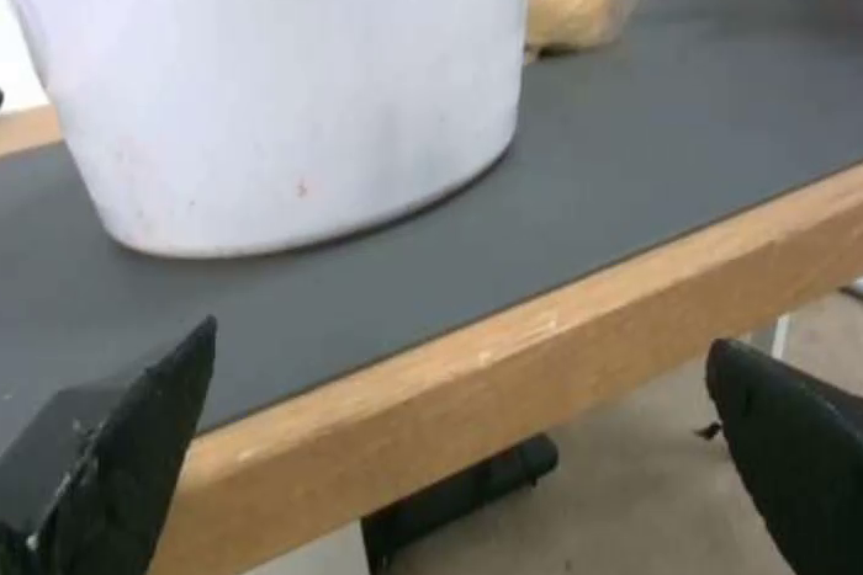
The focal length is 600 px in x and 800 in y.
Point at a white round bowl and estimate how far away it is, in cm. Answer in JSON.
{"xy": [266, 64], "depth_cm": 17.6}
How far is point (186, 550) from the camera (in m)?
0.136
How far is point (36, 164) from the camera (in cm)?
38.2
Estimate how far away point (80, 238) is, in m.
0.259
